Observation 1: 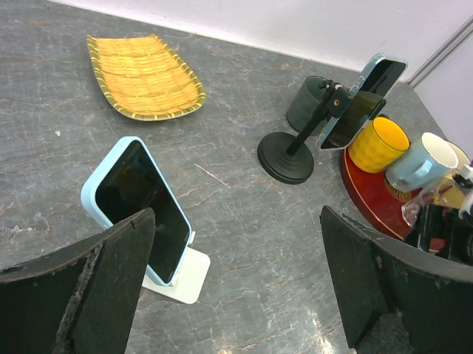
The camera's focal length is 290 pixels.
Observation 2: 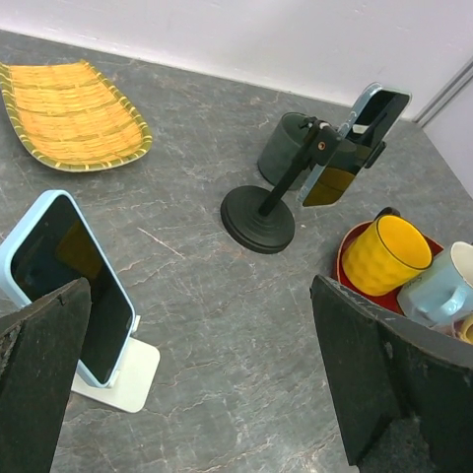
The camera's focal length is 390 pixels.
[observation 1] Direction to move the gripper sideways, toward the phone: right.
